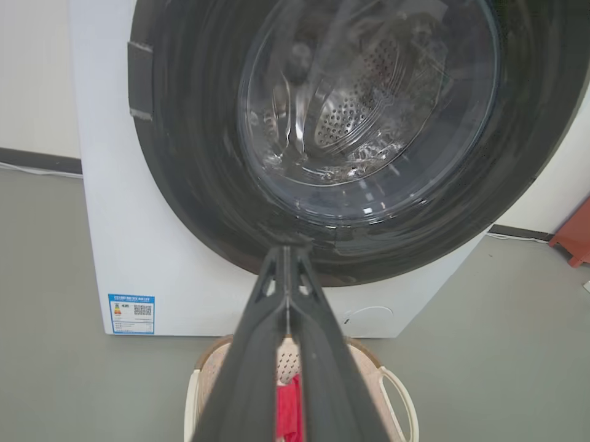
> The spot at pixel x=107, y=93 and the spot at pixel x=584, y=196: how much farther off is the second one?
About 85.9 cm further away.
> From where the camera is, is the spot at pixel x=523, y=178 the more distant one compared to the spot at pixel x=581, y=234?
no
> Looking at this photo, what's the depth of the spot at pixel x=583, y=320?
That's 91.3 cm.
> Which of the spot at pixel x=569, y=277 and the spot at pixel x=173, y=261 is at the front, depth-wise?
The spot at pixel x=173, y=261, I think.
